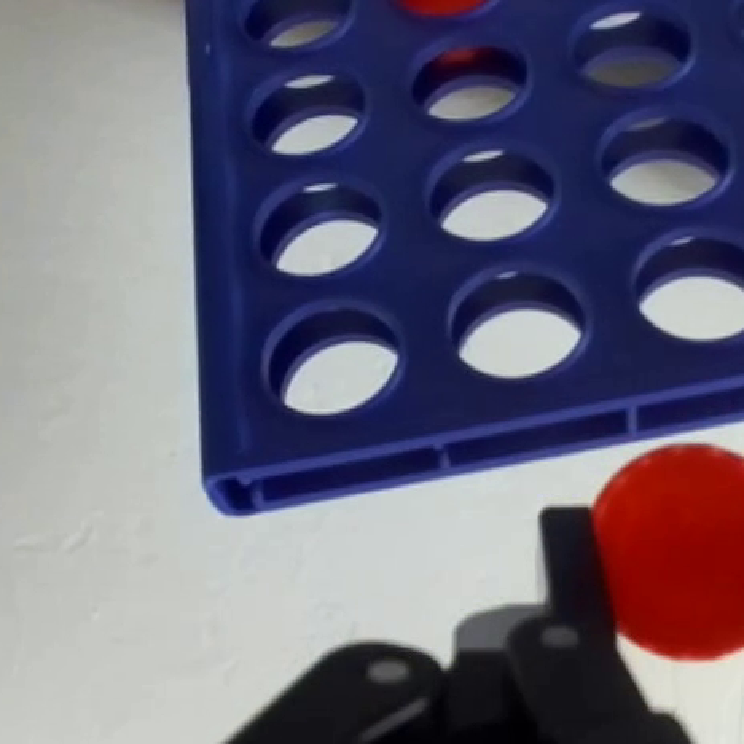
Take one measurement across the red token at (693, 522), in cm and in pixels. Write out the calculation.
Actual size ~ 2.9 cm
Edges: (676, 445), (724, 657)
Size in the image = sqrt((724 - 676)**2 + (657 - 445)**2) = 217 px
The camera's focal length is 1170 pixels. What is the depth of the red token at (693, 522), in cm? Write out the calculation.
Distance from the camera = focal length * actual size / size in the image = 1170 * 2.9 / 217 = 15.6 cm
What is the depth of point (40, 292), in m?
0.34
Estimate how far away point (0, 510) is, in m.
0.30
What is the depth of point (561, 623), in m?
0.13
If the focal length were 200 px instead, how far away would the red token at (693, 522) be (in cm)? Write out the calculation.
Distance from the camera = focal length * actual size / size in the image = 200 * 2.9 / 217 = 2.7 cm
